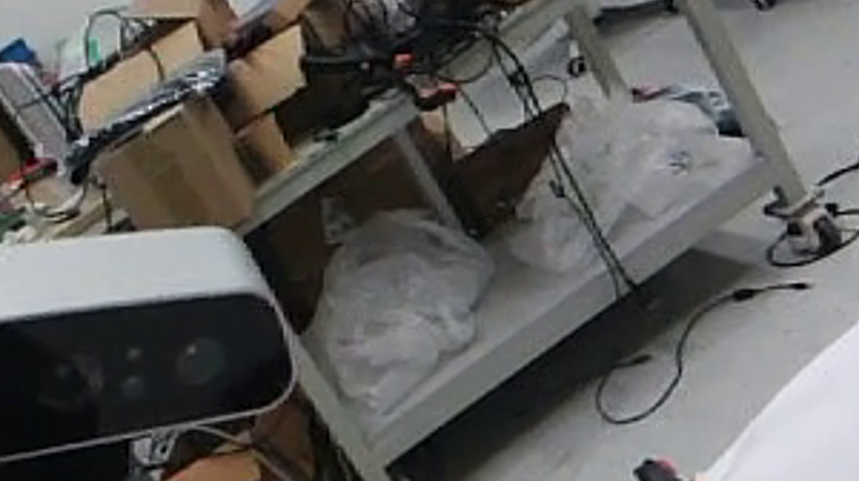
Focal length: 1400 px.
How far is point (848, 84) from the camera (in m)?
3.07
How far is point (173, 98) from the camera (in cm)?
227.0
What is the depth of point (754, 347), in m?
2.35
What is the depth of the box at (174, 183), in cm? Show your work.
True size ≈ 21.0 cm
Edges: (128, 211), (236, 146)
Size in pixels = √((236 − 128)² + (211 − 146)²) = 126 px
Distance from the camera = focal length × true size ÷ size in pixels = 1400 × 21.0 ÷ 126 = 233.3 cm
